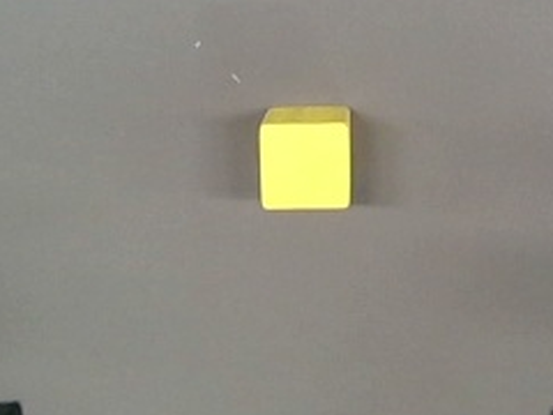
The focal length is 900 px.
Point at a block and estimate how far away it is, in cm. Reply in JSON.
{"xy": [305, 155], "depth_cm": 49.6}
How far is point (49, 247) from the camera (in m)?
0.564
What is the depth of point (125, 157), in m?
0.551
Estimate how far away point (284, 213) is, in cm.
55.7
